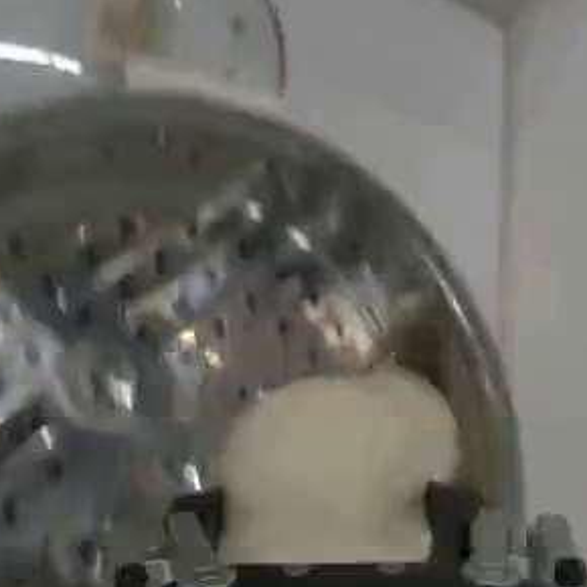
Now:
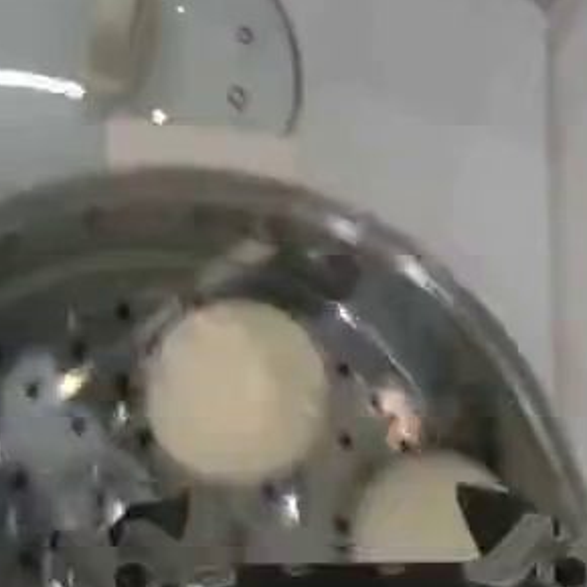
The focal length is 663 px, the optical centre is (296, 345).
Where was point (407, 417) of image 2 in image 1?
[365, 341]
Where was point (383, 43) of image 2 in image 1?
[360, 45]
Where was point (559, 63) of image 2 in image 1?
[516, 78]
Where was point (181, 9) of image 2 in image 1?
[178, 2]
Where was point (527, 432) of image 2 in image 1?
[464, 345]
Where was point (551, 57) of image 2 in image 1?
[509, 73]
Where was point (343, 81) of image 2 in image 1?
[322, 75]
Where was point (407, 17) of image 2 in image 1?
[383, 25]
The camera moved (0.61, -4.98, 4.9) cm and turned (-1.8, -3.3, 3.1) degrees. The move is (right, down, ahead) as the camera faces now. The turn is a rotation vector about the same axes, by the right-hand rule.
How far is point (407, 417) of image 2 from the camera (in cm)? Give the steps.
In image 1: (365, 341)
Lens distortion: small
Without the rotation = (365, 341) rotated by (1.8, 3.3, -3.1) degrees = (403, 315)
Shift in y = 315 - 417 = -102 px
Pixels from centre = 315 - 345 = -30 px
Depth = (focal length · move down - pixels from centre · move ahead) / shift = (663 · (-4.98) - (-30) · 4.9) / (-102) = (-3301.74 - (-147)) / (-102) = -3154.74 / (-102) = 30.9 cm
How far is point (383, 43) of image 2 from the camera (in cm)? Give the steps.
In image 1: (360, 45)
Lens distortion: small
Without the rotation = (360, 45) rotated by (1.8, 3.3, -3.1) degrees = (383, 13)
Shift in y = 13 - 43 = -30 px
Pixels from centre = 13 - 345 = -332 px
Depth = (focal length · move down - pixels from centre · move ahead) / shift = (663 · (-4.98) - (-332) · 4.9) / (-30) = (-3301.74 - (-1626.8)) / (-30) = -1674.94 / (-30) = 55.8 cm
